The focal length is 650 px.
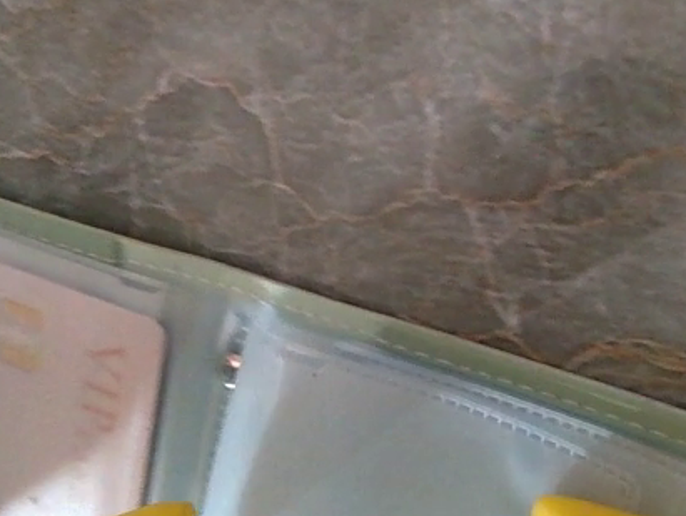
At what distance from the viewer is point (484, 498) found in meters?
0.097

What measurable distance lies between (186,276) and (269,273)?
1.3 cm

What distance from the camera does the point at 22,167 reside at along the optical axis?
4.52 inches

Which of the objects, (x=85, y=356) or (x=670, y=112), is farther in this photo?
(x=85, y=356)

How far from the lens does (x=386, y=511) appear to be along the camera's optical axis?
0.103 meters

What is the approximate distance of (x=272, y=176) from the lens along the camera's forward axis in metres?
0.100

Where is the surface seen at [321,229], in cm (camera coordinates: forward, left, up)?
(9.9, 0.3, 0.4)

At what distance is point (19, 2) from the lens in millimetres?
110

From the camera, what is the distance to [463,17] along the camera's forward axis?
0.289 ft

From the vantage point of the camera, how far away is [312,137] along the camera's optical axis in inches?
3.83

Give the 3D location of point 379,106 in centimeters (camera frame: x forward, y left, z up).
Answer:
(9.3, -0.5, 2.1)

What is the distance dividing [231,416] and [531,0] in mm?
77

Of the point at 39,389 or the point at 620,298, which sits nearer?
the point at 620,298

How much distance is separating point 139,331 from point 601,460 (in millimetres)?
72

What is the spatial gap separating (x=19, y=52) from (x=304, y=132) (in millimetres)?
53

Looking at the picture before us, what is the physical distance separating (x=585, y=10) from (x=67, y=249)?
0.085m

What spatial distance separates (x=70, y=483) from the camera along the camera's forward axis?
0.112 metres

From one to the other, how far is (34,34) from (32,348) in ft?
0.170

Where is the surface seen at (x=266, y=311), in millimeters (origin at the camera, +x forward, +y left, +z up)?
(102, 12, -8)

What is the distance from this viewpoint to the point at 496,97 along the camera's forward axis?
8.8 centimetres
